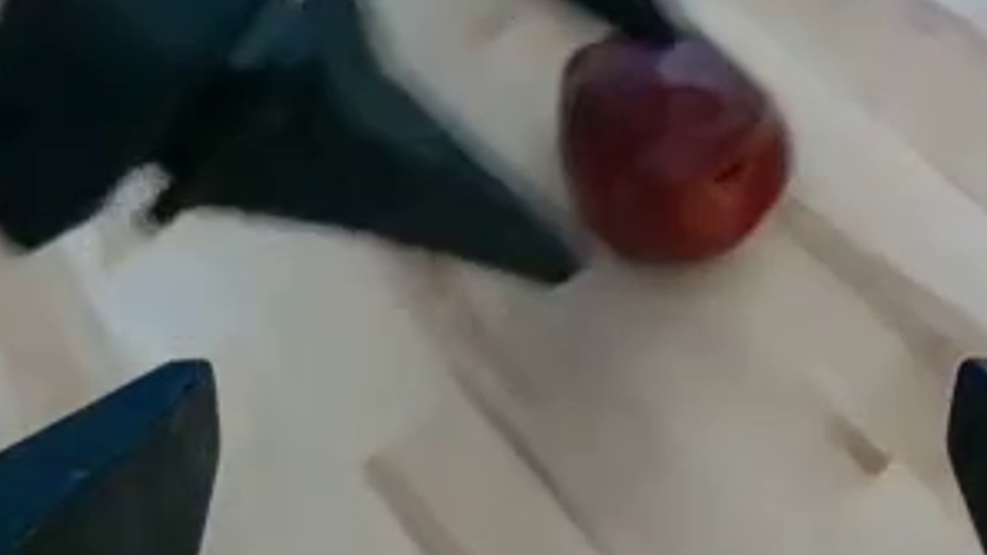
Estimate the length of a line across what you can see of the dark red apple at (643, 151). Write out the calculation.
Real size ≈ 7.2 cm
Endpoints: (563, 151), (789, 151)
Apparent size = 789 − 563 = 226 px
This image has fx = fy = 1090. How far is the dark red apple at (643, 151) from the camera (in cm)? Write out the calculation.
Distance from the camera = focal length × real size / apparent size = 1090 × 7.2 / 226 = 34.7 cm
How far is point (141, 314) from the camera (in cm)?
40.9
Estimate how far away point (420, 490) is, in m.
0.359
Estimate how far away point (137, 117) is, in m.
0.153
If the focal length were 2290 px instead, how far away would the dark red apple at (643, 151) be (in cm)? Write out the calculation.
Distance from the camera = focal length × real size / apparent size = 2290 × 7.2 / 226 = 73.0 cm
